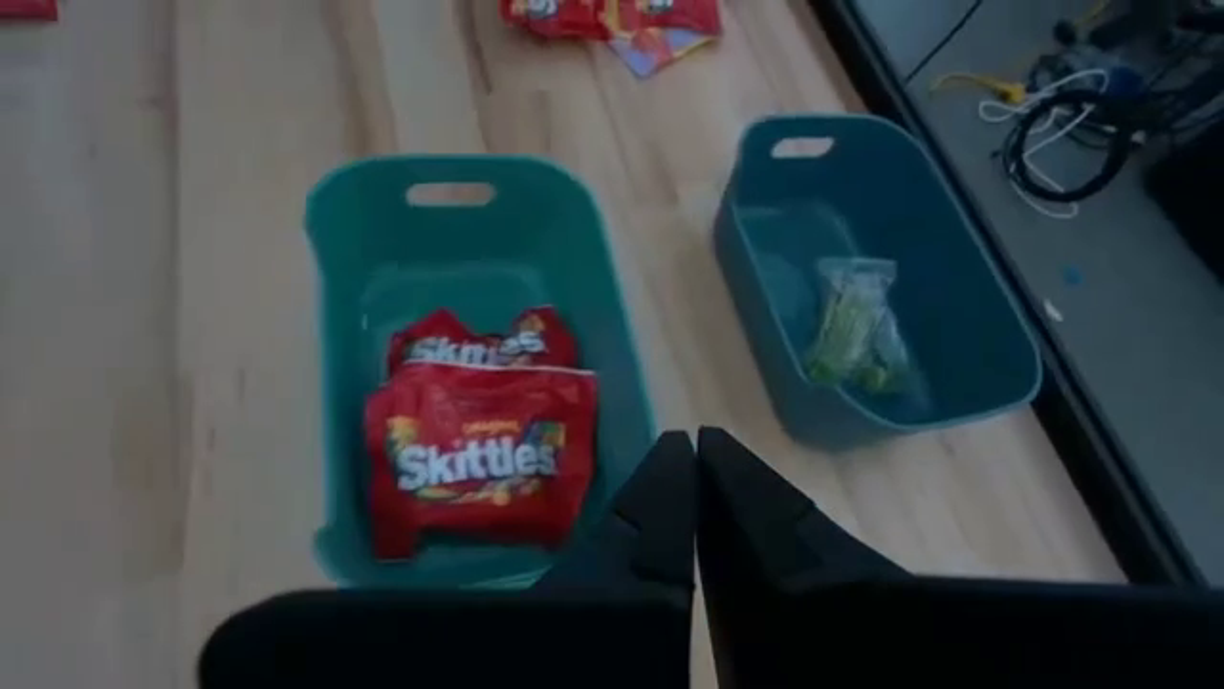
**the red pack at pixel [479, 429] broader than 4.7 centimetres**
Yes.

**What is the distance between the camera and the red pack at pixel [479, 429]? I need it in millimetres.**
217 millimetres.

